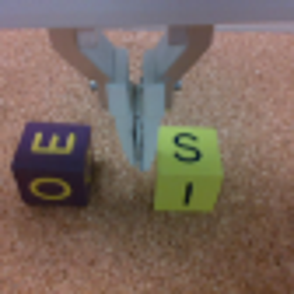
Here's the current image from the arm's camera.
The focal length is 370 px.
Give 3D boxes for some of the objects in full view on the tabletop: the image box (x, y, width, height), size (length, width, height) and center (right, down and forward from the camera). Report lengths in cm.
- yellow letter cube: [154, 126, 70, 88]; [3.5, 3.5, 3.4]; [2.2, 1.4, 20.8] cm

